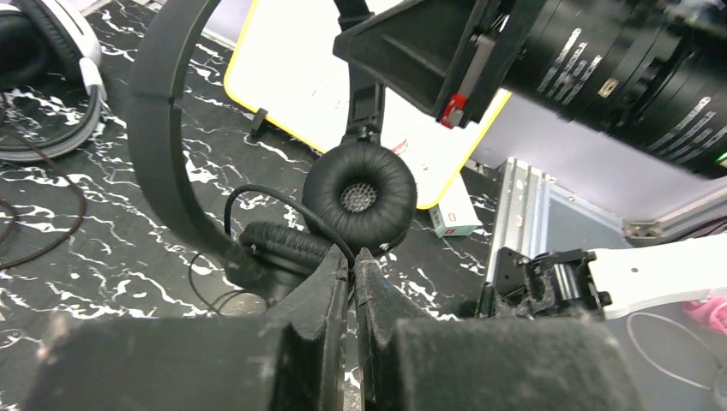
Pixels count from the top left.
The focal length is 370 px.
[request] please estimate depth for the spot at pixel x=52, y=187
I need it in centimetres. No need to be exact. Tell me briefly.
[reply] Roughly 42 centimeters from the viewpoint.
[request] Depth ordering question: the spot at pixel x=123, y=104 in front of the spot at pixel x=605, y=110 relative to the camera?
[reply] no
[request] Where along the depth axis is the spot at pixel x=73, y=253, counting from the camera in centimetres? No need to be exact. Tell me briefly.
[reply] Somewhere near 39 centimeters.
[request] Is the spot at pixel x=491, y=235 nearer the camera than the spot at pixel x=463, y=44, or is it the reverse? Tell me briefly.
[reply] Pretty sure it's the spot at pixel x=463, y=44.
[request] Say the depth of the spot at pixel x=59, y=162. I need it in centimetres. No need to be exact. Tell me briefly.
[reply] 44 centimeters or so.
